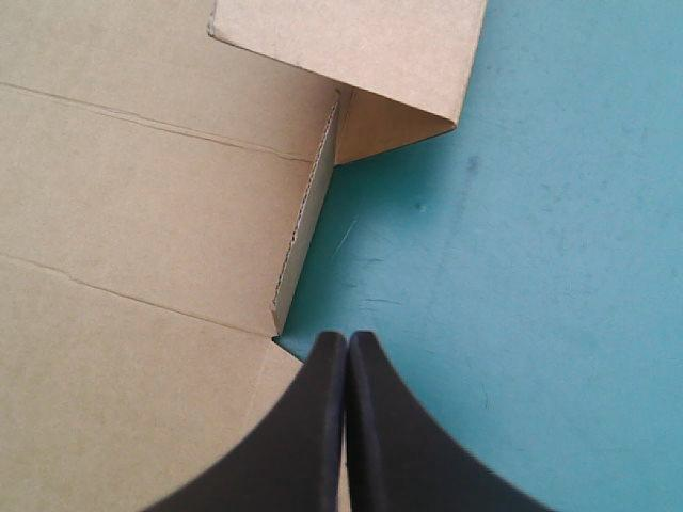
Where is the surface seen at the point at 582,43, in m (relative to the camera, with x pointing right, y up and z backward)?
(0.133, 0.103, -0.292)

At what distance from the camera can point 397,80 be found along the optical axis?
198 mm

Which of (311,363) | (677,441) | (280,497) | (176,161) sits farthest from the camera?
(176,161)

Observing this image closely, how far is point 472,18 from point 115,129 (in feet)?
0.687

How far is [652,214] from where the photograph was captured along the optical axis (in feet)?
0.875

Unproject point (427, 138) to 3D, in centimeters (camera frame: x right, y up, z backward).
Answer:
(3.7, 4.0, -22.5)

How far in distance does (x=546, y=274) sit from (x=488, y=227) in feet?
0.120

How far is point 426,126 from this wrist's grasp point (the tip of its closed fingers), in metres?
0.130

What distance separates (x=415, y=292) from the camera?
10.61 inches

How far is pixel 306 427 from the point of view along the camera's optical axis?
79 mm

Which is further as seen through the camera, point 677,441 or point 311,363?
point 677,441

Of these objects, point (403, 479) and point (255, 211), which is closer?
point (403, 479)

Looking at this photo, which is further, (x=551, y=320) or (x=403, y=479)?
(x=551, y=320)

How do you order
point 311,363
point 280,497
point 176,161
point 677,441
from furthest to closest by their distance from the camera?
point 176,161 → point 677,441 → point 311,363 → point 280,497

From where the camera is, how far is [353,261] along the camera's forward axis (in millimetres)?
277

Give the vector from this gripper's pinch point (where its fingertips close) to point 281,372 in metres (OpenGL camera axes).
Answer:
(-0.031, -0.039, -0.143)

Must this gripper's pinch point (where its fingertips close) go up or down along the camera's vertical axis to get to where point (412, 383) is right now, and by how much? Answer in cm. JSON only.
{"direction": "down", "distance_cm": 4.3}

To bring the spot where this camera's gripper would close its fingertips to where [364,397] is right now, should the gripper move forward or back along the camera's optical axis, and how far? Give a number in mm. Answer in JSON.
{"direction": "back", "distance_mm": 33}

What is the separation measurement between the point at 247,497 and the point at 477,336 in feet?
0.711

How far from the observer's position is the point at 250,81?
308mm

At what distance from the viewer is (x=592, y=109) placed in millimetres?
283

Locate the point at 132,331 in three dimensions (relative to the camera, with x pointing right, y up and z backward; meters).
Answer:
(-0.109, -0.052, -0.278)

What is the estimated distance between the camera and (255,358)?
10.57 inches

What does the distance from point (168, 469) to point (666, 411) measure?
0.237m

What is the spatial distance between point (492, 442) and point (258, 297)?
0.134 m

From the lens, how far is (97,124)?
31.0cm

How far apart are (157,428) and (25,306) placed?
100mm
